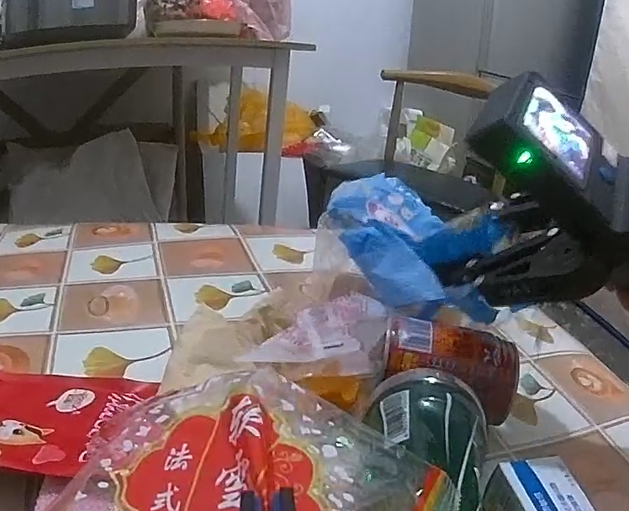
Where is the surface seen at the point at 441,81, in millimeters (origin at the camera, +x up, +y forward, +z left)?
(503, 1385, -362)

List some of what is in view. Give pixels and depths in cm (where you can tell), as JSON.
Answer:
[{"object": "crumpled blue wrapper", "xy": [383, 229], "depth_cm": 34.9}, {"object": "clear red-printed snack bag", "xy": [224, 491]}, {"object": "red snack bag", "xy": [5, 423], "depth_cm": 23.9}, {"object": "green bottle", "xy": [434, 423], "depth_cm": 24.6}, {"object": "tile-pattern cloth", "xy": [106, 297], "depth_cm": 43.4}, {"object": "tall grey table", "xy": [21, 61], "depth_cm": 78.1}]

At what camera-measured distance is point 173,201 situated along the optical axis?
4.880 ft

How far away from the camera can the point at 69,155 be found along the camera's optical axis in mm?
1301

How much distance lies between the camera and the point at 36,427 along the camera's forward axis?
0.796ft

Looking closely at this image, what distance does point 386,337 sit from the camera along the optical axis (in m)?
0.296

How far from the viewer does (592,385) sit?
0.399m

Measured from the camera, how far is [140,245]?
0.549m

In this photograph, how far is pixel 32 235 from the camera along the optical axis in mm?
559

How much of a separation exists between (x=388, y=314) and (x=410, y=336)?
24 millimetres

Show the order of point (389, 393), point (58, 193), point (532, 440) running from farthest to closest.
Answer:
point (58, 193) > point (532, 440) > point (389, 393)

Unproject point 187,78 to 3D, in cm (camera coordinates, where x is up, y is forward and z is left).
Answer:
(65.0, 174.2, 42.4)

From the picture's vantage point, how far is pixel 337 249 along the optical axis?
375 mm

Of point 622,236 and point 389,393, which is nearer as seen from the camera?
point 622,236

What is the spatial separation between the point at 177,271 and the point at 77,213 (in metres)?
0.881

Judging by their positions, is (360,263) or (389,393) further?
(360,263)

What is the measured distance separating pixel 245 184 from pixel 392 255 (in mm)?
1500

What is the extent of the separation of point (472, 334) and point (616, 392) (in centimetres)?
20.8
